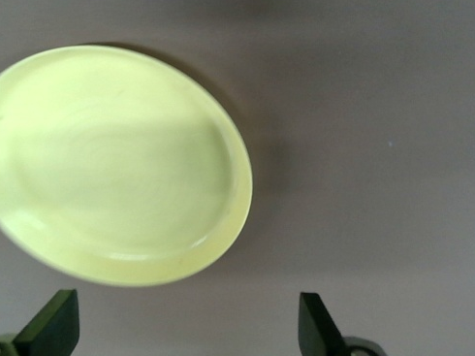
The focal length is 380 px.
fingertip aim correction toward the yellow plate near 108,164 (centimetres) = 6.3 to the left, 4.8 up
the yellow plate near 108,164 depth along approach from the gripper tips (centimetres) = 10.2
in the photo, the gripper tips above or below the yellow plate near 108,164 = below
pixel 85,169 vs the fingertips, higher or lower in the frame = higher
